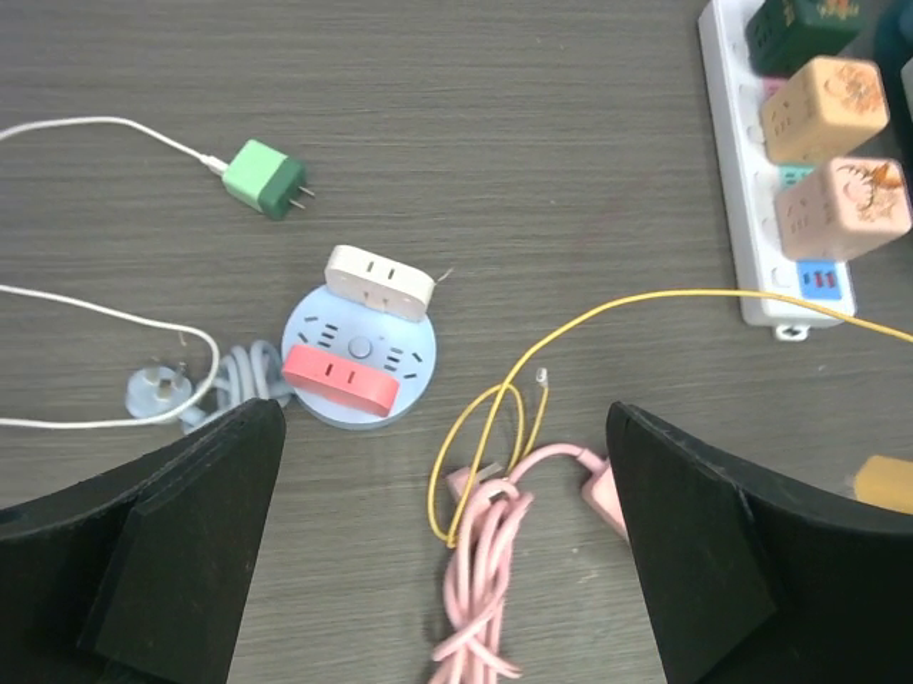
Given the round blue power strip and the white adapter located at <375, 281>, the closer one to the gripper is the white adapter.
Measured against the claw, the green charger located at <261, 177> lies left.
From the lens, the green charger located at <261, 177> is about 390 mm away.
